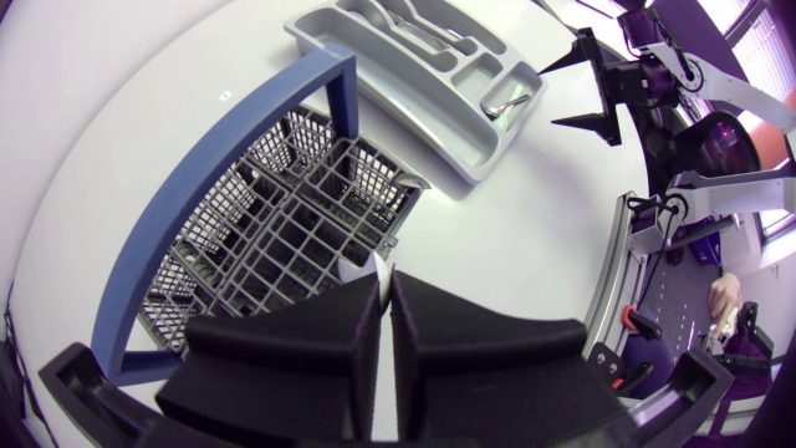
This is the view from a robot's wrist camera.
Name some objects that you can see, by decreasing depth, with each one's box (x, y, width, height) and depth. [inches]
1. gray plastic cutlery tray: [285, 0, 261, 184], 15.8 in
2. silver spoon: [480, 95, 51, 26], 14.9 in

